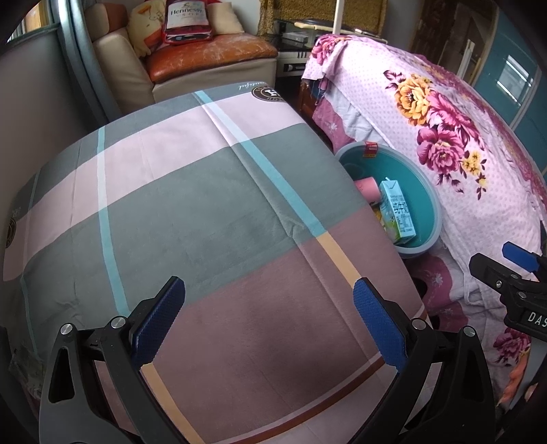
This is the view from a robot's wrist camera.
Q1. What distance is the point at (312, 358) from the camera at? Roughly is fine.
A1. The distance from the camera to the point at (312, 358) is 6in.

Q2. Guess how far the point at (109, 92) is from the lens. Roughly is fine.
A2. From the viewpoint of this photo, the point at (109, 92) is 21in away.

Q3. Give me the depth of the point at (217, 357). Roughly is fine.
A3. The scene depth at the point at (217, 357) is 6in.

